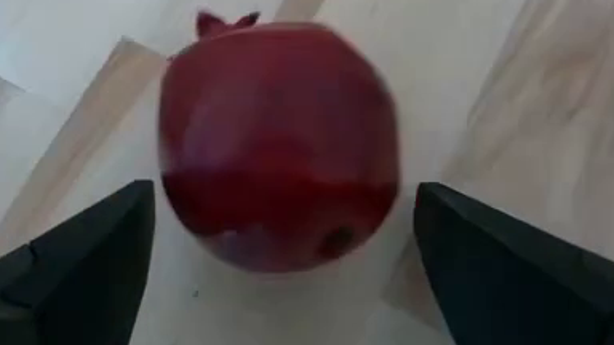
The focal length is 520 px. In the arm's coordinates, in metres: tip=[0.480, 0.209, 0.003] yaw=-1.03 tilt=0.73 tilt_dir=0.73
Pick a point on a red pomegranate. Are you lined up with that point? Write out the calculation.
Red pomegranate: at (279, 144)
Where the gripper would land if lowered straight down: (287, 201)
Error right in the image: about 0.001 m
Error up in the image: about 0.005 m
Image right, in the arm's axes = (cos(yaw), sin(yaw)) = (cos(-1.03), sin(-1.03)) = (0.515, -0.857)
Image up, in the arm's axes = (-sin(yaw), cos(yaw)) = (0.857, 0.515)
Move = error right * image right + error up * image up = 0.001 * (0.515, -0.857) + 0.005 * (0.857, 0.515) = (0.005, 0.002) m
Target = tip + move = (0.480, 0.209) + (0.005, 0.002) = (0.485, 0.211) m
Distance to move = sqrt(0.005^2 + 0.002^2) = 0.005 m
Lined up (within 0.02 m)? 0.005 < 0.02, so yes
